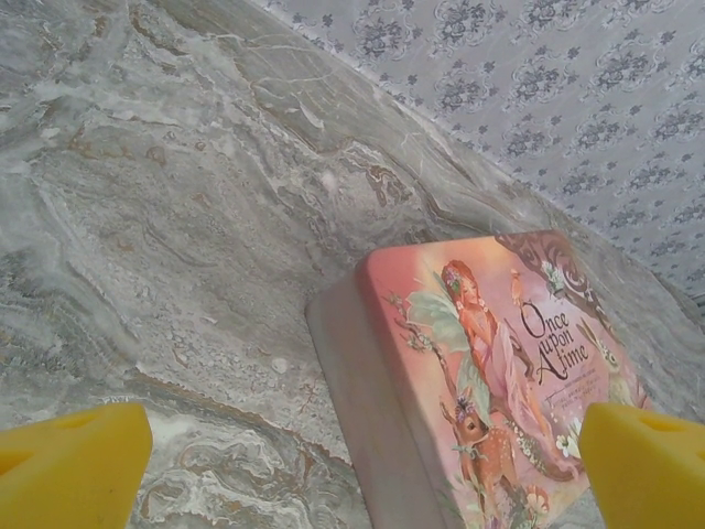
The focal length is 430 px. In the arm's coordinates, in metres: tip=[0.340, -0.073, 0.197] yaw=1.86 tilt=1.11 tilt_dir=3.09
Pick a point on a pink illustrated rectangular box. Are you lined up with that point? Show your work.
Pink illustrated rectangular box: at (485, 375)
Spot straight below the gripper: (170, 487)
Gap right in the picture ~ 0.150 m
Gap up in the picture ~ 0.064 m
Picture right, in the arm's axes = (cos(yaw), sin(yaw)) = (cos(1.86), sin(1.86)) = (-0.285, 0.958)
Picture up, in the arm's axes = (-sin(yaw), cos(yaw)) = (-0.958, -0.285)
Move = gap right * picture right + gap up * picture up = 0.150 * (-0.285, 0.958) + 0.064 * (-0.958, -0.285) = (-0.104, 0.125) m
Target = tip + move = (0.340, -0.073) + (-0.104, 0.125) = (0.236, 0.052) m
Length of the move = sqrt((-0.104)**2 + 0.125**2) = 0.163 m
Lined up (within 0.02 m)? 0.163 >= 0.02, so no
